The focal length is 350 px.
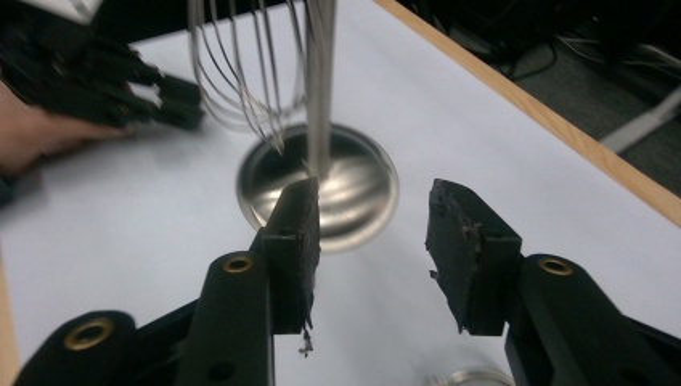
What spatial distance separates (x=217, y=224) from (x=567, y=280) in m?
0.271

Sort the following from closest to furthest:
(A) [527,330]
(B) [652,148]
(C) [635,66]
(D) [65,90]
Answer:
(A) [527,330] < (D) [65,90] < (B) [652,148] < (C) [635,66]

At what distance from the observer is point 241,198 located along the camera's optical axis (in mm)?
307

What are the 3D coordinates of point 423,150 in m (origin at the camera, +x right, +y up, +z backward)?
(0.084, 0.043, -0.355)

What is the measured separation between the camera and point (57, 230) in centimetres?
28.2

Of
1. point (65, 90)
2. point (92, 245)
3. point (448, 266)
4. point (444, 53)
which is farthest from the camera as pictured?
point (444, 53)

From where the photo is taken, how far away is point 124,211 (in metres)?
0.295

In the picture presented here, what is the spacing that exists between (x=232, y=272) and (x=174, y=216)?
10.14 inches

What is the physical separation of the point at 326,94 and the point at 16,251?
0.270 metres

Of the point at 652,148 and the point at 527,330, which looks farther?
the point at 652,148

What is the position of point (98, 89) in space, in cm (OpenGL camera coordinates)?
(-18.4, 7.9, -26.4)

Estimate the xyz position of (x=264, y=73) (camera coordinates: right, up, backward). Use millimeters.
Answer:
(-84, 133, -388)

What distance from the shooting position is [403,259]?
285mm

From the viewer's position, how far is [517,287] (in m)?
0.069

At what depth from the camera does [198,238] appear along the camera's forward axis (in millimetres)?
285

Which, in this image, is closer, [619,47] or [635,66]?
[619,47]

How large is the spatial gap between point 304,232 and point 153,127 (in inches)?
13.24

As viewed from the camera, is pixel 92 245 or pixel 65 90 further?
pixel 92 245

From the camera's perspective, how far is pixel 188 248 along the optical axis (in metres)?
0.279

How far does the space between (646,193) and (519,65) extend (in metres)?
1.383

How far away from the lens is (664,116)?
4.307 feet

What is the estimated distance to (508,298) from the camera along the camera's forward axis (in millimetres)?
75

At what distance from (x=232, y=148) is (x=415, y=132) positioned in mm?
187
